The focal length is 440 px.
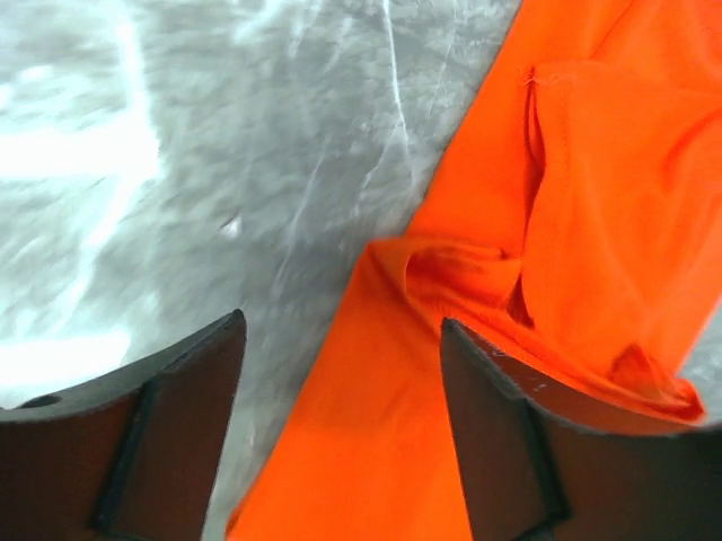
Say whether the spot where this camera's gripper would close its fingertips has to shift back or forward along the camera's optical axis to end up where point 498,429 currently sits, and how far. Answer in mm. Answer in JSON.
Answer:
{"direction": "back", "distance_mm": 63}

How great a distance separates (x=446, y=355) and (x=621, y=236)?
170 mm

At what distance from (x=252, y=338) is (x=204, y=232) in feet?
0.174

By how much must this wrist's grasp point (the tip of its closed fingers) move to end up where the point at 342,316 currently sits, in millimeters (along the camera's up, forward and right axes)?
(-2, 58, -2)

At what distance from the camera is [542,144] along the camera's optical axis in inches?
8.52

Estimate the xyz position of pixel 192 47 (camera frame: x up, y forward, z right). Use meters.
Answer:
(0.088, 0.171, -0.065)

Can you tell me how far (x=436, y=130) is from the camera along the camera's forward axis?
0.213 m

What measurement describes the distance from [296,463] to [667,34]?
0.300m

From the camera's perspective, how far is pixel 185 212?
183mm

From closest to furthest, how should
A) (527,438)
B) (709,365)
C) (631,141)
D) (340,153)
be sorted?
1. (527,438)
2. (340,153)
3. (631,141)
4. (709,365)

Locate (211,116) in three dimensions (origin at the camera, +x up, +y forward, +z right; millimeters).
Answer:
(64, 179, -60)

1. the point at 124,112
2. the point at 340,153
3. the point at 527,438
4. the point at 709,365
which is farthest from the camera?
the point at 709,365

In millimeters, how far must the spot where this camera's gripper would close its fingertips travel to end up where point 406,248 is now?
58

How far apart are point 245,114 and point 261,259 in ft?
0.204

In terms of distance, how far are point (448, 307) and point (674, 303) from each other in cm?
17.4

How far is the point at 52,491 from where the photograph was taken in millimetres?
60

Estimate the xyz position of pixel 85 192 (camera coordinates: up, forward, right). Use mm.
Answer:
(32, 170, -106)

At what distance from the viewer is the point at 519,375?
0.094 metres

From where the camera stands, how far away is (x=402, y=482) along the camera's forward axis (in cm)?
22.7

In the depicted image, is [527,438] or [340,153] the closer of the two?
[527,438]

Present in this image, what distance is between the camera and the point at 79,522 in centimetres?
6.7

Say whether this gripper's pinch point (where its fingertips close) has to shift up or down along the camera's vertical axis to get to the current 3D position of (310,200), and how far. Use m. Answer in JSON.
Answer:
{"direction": "up", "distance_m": 0.051}

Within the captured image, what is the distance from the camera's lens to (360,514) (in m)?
0.224

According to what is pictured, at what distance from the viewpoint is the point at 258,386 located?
211 mm

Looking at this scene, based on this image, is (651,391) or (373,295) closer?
(373,295)

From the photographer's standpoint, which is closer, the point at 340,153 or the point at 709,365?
the point at 340,153

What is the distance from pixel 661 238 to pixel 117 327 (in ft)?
0.960
